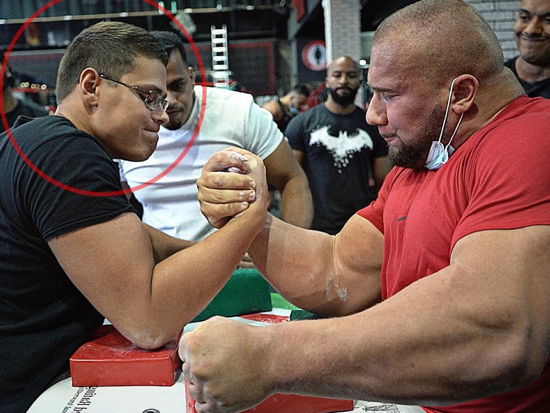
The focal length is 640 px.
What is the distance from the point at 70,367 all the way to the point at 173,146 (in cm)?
135

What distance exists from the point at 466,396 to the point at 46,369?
3.11 feet

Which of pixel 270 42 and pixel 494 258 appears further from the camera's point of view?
pixel 270 42

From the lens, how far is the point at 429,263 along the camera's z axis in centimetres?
125

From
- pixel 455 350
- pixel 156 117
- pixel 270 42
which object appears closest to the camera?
pixel 455 350

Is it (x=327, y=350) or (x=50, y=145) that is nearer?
(x=327, y=350)

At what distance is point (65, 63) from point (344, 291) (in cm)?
95

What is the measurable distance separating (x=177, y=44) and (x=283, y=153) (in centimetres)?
66

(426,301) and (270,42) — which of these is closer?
(426,301)

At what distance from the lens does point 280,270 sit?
1769mm

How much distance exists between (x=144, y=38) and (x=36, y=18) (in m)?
14.4

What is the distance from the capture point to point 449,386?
928mm

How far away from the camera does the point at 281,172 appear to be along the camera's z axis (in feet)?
9.44

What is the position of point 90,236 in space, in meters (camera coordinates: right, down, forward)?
(-0.39, 0.06, 1.34)

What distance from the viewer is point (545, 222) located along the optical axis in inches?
36.4

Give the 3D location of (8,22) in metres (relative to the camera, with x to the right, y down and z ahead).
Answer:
(-6.01, -4.16, 14.48)

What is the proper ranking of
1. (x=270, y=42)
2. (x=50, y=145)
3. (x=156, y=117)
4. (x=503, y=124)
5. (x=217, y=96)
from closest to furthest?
(x=503, y=124), (x=50, y=145), (x=156, y=117), (x=217, y=96), (x=270, y=42)

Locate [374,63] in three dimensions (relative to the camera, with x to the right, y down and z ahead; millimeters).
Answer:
(215, -310, 1383)

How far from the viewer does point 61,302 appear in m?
1.49

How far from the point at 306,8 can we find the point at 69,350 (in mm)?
11891

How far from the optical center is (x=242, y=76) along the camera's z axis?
15.9 meters

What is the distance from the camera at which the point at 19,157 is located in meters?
1.40

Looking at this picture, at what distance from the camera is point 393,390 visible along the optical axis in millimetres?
939
